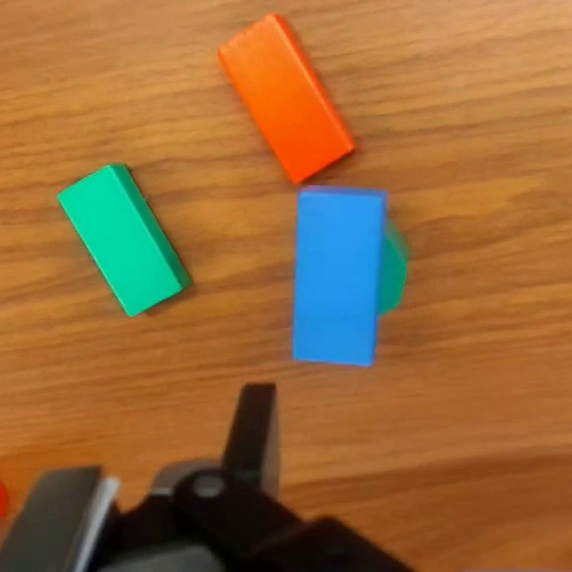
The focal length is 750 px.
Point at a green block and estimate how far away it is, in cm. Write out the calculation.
Position in the image: (106, 208)
Edge pixels: (87, 176), (161, 301)
Apparent span = sqrt((161 - 87)^2 + (301 - 176)^2) = 145 px
Real span: about 6.0 cm
Distance from the camera = focal length * real span / apparent span = 750 * 6.0 / 145 = 31.0 cm
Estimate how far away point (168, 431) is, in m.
0.361
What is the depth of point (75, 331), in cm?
35.2
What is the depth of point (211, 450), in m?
0.361
